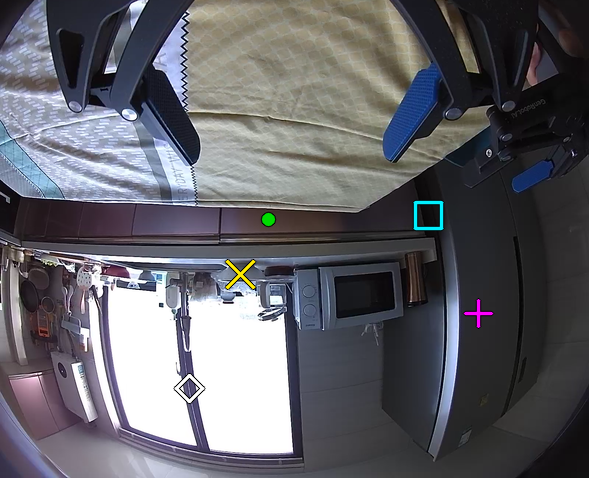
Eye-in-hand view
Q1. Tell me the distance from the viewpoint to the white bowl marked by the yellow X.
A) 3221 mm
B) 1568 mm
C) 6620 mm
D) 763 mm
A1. D

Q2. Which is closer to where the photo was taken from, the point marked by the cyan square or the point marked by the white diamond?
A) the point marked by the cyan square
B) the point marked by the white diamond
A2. A

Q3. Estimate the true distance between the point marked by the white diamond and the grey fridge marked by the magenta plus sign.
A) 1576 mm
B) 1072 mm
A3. A

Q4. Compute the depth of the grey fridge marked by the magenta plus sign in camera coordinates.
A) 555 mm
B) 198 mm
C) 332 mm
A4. A

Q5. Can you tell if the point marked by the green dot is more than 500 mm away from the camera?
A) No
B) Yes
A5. B

